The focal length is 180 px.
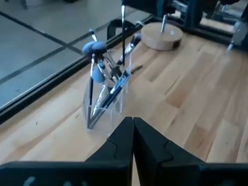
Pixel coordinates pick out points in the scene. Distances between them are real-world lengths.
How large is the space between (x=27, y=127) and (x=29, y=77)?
1548mm

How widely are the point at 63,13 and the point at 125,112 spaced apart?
9.791 feet

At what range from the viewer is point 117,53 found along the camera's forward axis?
1.847 ft

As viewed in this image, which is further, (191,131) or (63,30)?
(63,30)

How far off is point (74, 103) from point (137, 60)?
23.8 cm

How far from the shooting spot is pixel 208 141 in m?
0.356

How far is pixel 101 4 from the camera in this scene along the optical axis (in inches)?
126.75

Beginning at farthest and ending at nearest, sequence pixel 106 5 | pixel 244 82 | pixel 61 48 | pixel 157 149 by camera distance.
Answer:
pixel 106 5 > pixel 61 48 > pixel 244 82 > pixel 157 149

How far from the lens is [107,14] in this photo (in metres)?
2.904

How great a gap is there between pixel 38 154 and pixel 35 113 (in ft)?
0.333

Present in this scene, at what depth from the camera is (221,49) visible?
2.030 ft

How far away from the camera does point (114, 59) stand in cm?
54.3

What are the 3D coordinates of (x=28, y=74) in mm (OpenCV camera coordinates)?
(-954, -183, 1742)

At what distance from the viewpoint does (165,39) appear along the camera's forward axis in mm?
577

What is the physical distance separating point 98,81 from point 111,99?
0.149 ft

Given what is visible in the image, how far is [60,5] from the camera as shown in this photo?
3.103 meters

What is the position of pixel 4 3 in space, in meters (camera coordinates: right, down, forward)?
(-2.083, -1.569, 3.041)

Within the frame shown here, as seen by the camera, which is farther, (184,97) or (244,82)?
(244,82)

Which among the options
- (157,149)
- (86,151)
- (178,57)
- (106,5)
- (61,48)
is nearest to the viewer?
(157,149)

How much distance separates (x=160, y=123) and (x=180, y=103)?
3.17 inches

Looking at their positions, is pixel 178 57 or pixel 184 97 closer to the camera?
pixel 184 97

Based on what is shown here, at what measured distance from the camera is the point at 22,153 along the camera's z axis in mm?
317

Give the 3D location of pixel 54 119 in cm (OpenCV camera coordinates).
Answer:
(-14.8, 5.6, 37.5)
